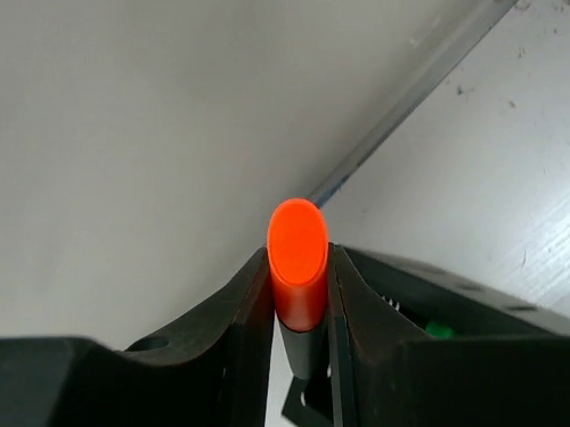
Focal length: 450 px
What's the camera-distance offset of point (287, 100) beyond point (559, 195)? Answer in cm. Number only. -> 5
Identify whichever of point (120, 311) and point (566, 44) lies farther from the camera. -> point (120, 311)
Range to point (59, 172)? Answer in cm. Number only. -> 31
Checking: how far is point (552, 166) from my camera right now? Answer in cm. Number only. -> 31
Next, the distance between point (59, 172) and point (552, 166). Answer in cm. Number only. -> 34
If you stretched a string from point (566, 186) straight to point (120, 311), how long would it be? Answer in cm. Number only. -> 41
